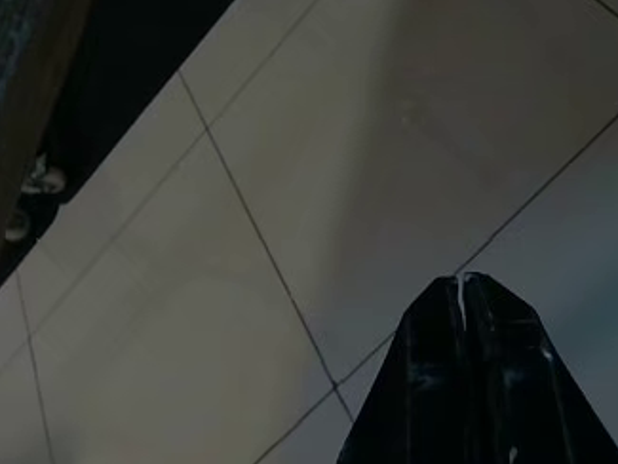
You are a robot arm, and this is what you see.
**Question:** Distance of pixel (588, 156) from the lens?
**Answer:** Approximately 81.9 centimeters.

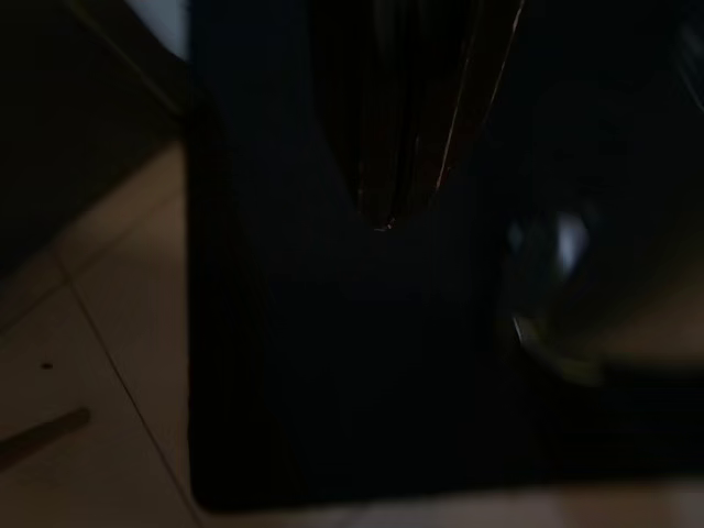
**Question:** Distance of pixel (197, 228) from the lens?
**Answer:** Approximately 79.9 centimeters.

